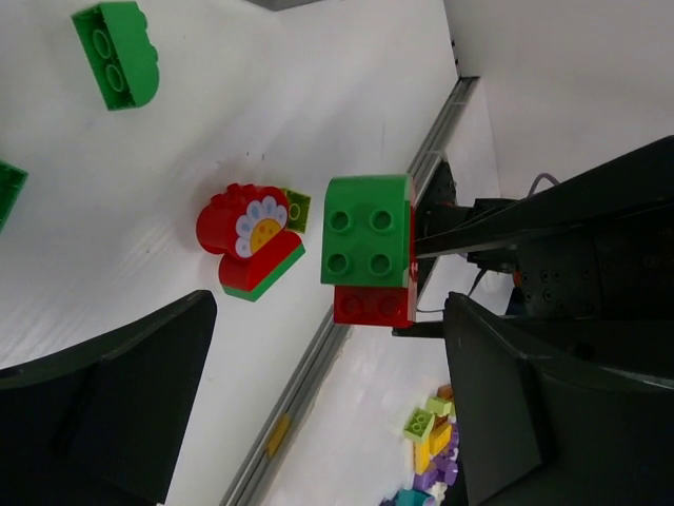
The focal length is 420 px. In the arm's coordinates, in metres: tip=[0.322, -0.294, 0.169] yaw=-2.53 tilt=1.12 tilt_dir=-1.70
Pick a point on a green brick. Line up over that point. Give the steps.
Green brick: at (369, 208)
Going straight down, the gripper lands at: (112, 260)
Gap right in the picture ≈ 0.023 m
Gap up in the picture ≈ 0.033 m
Picture right, in the arm's axes = (cos(yaw), sin(yaw)) = (cos(-2.53), sin(-2.53)) = (-0.819, -0.574)
Picture up, in the arm's axes = (-sin(yaw), cos(yaw)) = (0.574, -0.819)
Move = gap right · picture right + gap up · picture up = 0.023 · (-0.819, -0.574) + 0.033 · (0.574, -0.819) = (0.000, -0.040) m
New position = tip + move = (0.322, -0.294) + (0.000, -0.040) = (0.322, -0.334) m
Length of the move = √(0.000² + (-0.040)²) = 0.040 m
Already lined up (within 0.02 m)? 0.040 ≥ 0.02, so no
